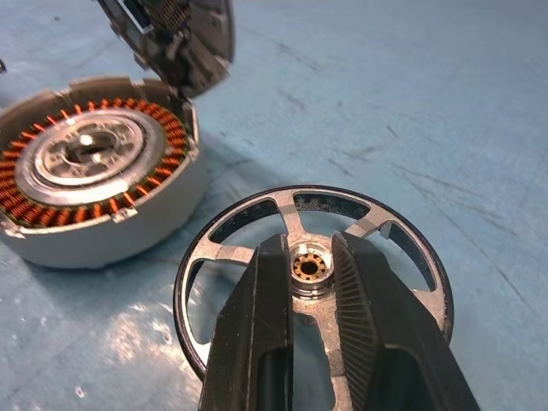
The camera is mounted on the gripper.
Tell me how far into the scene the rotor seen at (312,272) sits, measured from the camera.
4.1 inches
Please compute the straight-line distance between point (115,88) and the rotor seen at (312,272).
5.4 inches
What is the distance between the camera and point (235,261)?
4.4 inches
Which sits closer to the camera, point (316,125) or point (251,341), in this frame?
point (251,341)
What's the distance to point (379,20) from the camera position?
11.3 inches
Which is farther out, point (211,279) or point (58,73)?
point (58,73)
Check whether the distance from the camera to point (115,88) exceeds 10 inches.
no
